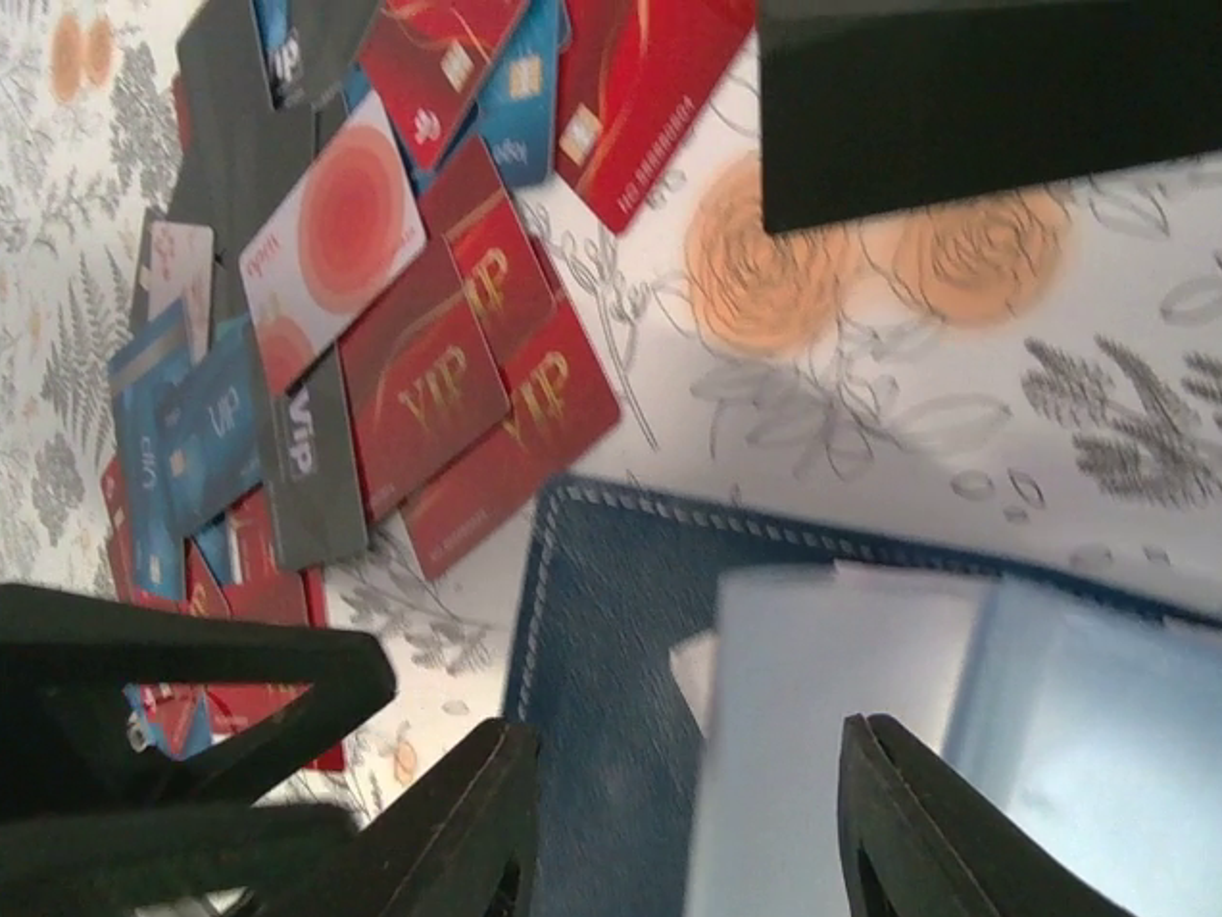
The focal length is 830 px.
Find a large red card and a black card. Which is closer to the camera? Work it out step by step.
Large red card: at (437, 39), depth: about 21.4 cm
Black card: at (308, 450), depth: about 25.6 cm
Comparison: 21.4 < 25.6
Answer: large red card
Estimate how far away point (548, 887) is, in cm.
19.9
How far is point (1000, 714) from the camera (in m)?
0.136
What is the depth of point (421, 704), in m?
0.233
